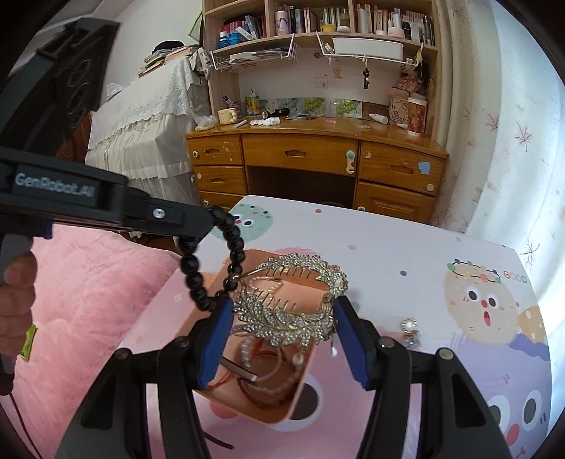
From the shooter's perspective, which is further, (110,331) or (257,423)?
(110,331)

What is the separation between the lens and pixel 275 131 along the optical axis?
2.537 feet

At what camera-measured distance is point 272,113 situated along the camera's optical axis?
1008 mm

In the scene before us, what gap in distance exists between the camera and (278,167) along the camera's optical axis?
0.88 meters

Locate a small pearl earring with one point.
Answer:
(410, 327)

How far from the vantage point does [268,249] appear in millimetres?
338

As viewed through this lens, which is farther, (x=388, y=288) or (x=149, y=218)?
(x=388, y=288)

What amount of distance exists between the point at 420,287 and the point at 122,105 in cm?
193.2

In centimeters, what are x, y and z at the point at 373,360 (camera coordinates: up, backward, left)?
(-4.4, -6.9, -3.4)

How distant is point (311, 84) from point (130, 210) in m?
1.34

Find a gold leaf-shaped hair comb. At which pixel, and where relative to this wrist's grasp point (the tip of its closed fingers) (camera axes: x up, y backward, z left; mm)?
(293, 314), offset (-6, 5, -5)

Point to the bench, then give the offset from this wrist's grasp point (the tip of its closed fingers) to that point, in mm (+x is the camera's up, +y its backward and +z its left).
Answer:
(406, 247), offset (29, -190, -203)

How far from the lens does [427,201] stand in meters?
0.70

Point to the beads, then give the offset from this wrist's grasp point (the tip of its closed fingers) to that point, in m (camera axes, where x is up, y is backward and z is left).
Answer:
(233, 244), offset (0.036, -0.029, 0.038)

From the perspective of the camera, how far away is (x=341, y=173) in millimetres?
790

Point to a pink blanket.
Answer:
(88, 300)

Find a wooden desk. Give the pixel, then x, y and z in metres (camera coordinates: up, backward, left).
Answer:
(307, 152), at (0.355, -0.789, -0.093)

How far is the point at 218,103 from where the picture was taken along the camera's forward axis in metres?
1.04

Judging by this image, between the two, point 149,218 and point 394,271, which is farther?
point 394,271

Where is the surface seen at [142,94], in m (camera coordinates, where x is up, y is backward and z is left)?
(0.973, -0.930, 0.922)

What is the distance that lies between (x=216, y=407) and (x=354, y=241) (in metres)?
0.30

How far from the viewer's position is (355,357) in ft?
0.26

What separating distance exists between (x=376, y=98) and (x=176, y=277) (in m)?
1.27
